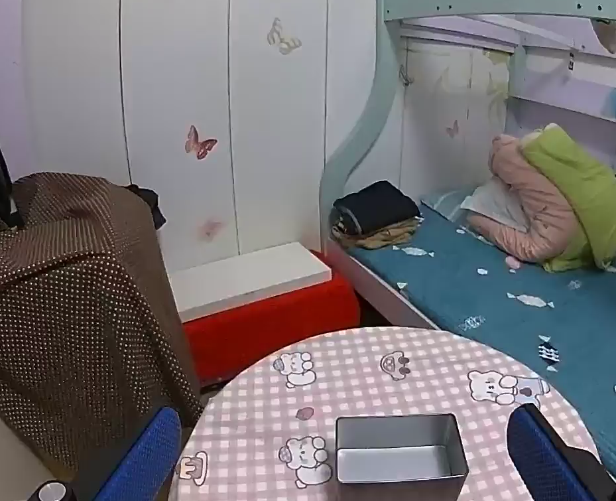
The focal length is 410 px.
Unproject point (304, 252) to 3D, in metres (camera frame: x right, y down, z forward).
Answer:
(-0.014, 0.008, 1.682)

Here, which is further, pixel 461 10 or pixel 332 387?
pixel 461 10

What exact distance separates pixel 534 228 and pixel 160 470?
160.6 centimetres

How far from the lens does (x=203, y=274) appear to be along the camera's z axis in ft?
5.11

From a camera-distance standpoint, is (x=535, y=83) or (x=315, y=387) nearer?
(x=315, y=387)

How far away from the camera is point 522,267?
1428 millimetres

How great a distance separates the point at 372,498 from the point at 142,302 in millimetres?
608

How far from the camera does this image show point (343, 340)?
2.217 feet

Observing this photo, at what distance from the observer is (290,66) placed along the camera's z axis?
1.47 m

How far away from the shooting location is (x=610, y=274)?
53.09 inches

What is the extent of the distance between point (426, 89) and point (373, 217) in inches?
27.73

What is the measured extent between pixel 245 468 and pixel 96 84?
4.319ft

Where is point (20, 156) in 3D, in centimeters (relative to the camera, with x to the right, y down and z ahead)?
(-98.6, -34.4, 111.5)

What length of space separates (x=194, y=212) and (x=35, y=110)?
75.0 cm

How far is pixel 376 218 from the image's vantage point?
5.195 ft

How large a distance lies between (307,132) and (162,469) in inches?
63.26

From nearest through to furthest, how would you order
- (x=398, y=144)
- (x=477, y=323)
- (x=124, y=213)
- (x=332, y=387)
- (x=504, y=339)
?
(x=332, y=387) → (x=124, y=213) → (x=504, y=339) → (x=477, y=323) → (x=398, y=144)

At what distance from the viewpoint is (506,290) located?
1.28 m

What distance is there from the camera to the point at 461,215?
5.822 feet

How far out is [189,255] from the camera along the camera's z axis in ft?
5.25

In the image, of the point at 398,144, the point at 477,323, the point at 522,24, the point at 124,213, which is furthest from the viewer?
the point at 398,144

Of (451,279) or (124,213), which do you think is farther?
(451,279)

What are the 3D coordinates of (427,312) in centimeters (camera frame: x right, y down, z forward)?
(37.3, 19.0, 122.8)
